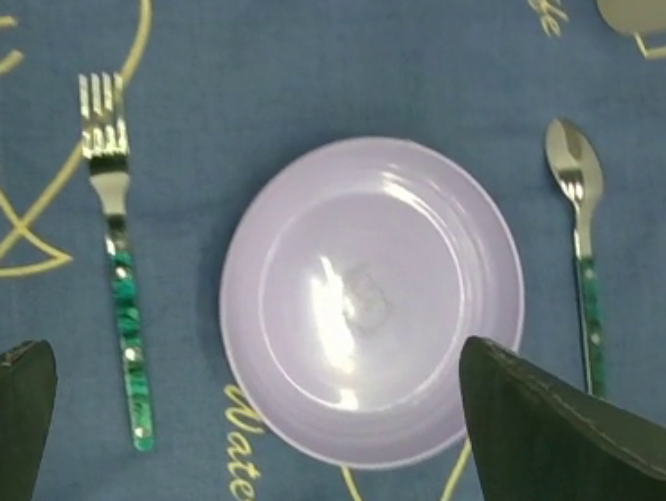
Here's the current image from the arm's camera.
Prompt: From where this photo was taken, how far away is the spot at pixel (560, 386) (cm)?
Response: Around 11.7 centimetres.

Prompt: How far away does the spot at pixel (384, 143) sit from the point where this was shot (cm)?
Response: Around 43.4 centimetres.

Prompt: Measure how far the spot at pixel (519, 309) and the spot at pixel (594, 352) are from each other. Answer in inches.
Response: About 3.5 inches.

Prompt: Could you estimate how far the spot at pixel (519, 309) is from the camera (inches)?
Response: About 18.4 inches from the camera.

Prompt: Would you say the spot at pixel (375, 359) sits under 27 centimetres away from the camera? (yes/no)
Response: no

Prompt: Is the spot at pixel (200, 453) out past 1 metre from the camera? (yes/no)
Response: no

